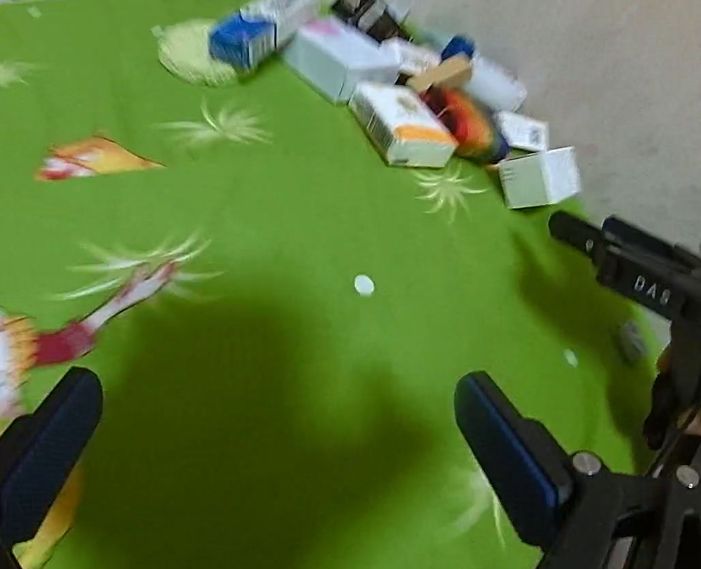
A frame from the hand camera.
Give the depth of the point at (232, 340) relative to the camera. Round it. 17 cm
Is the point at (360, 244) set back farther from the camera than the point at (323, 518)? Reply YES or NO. YES
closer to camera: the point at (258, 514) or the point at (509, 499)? The point at (509, 499)
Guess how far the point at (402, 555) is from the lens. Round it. 15 cm
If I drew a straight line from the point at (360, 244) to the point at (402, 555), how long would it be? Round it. 16 cm
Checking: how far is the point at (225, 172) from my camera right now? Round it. 22 cm
